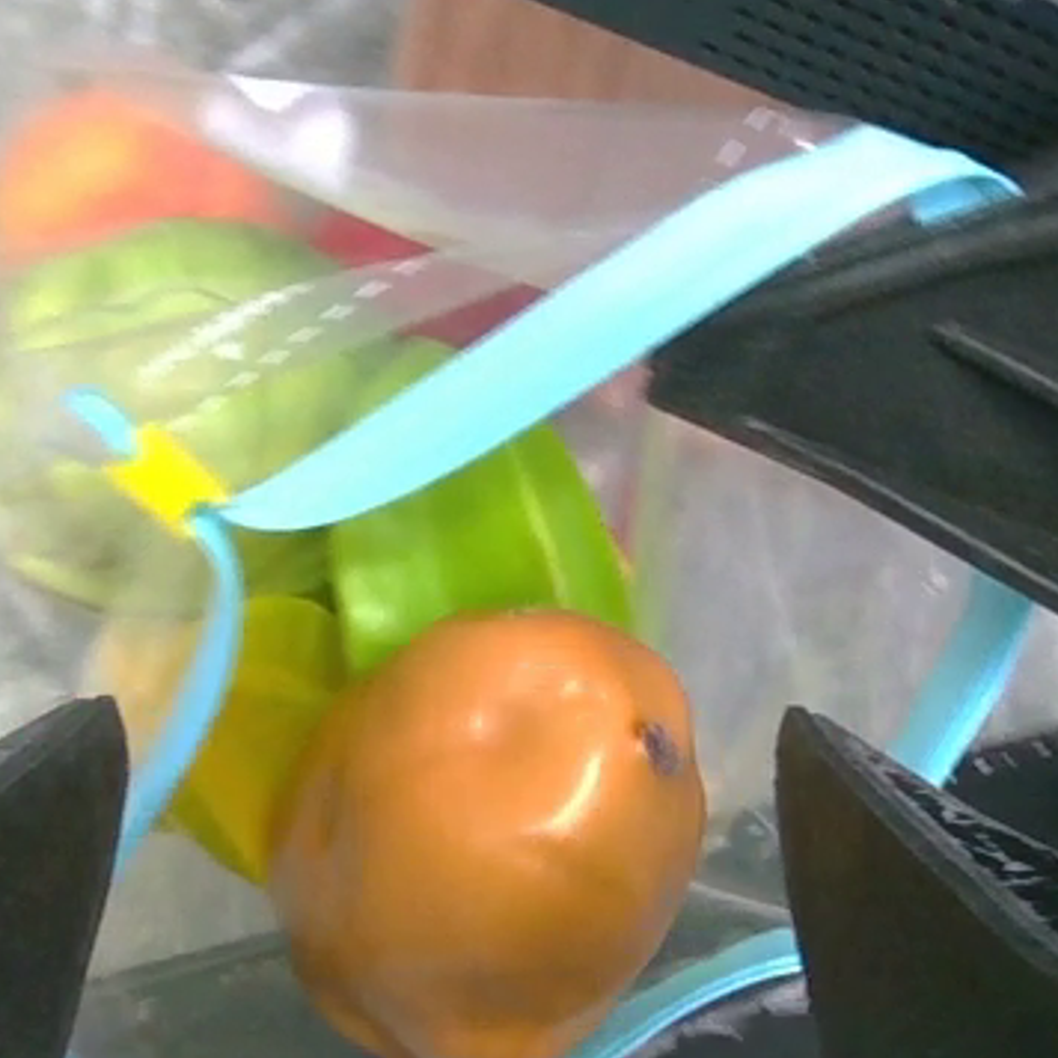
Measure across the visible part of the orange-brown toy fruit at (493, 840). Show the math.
Actual size ≈ 6.1 cm
Endpoints: (318, 735), (662, 941)
Size in the image = sqrt((662 - 318)^2 + (941 - 735)^2) = 401 px
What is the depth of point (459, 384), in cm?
16.6
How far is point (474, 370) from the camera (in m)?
0.165
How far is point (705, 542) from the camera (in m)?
0.485
